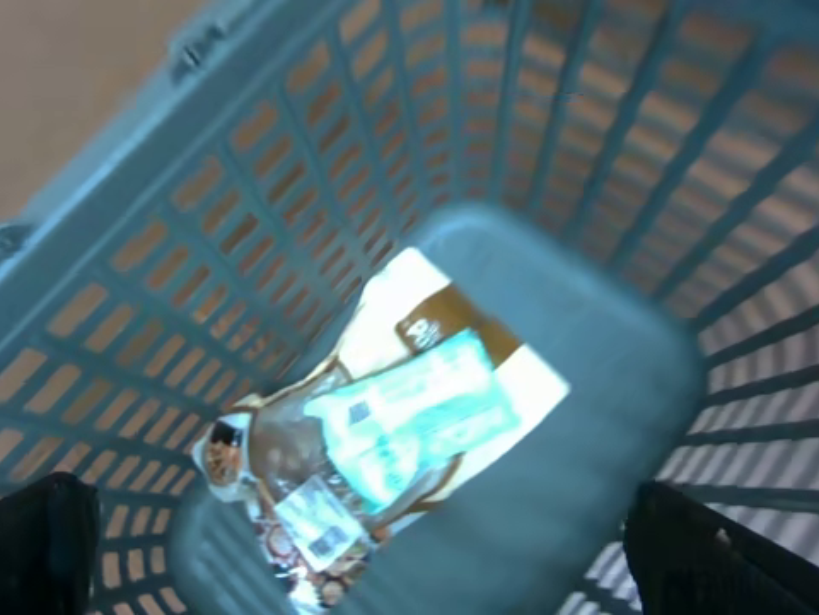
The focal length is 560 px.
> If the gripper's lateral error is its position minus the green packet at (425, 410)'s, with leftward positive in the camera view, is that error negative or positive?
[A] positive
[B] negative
A
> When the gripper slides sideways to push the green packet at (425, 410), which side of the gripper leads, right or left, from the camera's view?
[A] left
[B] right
B
